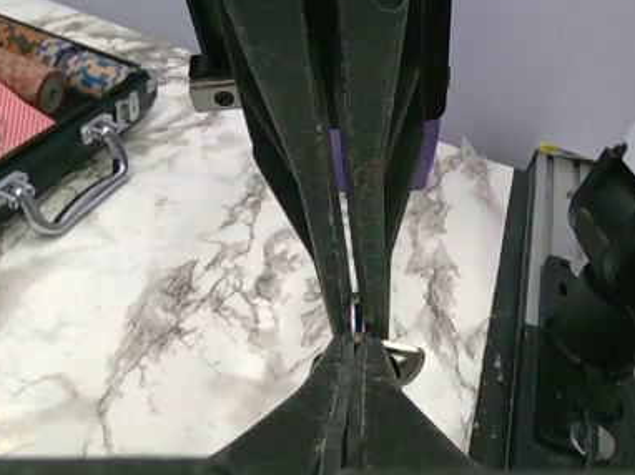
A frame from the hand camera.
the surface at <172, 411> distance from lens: 35.4 centimetres
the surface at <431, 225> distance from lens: 54.5 centimetres
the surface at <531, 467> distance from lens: 37.0 centimetres
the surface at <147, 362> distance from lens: 37.6 centimetres
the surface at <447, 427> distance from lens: 38.0 centimetres
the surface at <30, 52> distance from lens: 54.3 centimetres
